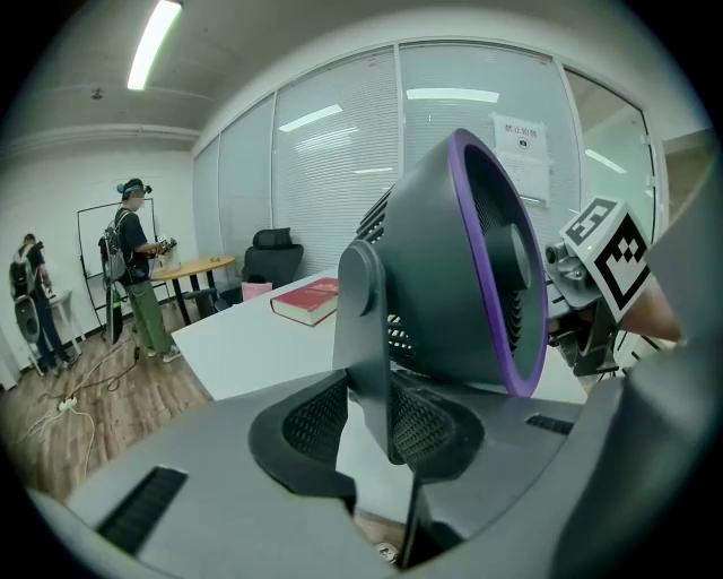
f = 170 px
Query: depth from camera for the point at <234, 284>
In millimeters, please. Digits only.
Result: 1950
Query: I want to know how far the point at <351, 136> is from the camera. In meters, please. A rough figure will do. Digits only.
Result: 0.89
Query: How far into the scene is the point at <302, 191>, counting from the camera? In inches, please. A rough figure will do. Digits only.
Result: 46
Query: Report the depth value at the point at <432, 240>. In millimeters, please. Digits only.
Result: 63
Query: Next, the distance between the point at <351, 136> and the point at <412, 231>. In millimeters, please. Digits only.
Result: 1285
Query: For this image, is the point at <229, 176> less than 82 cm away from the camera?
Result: nope
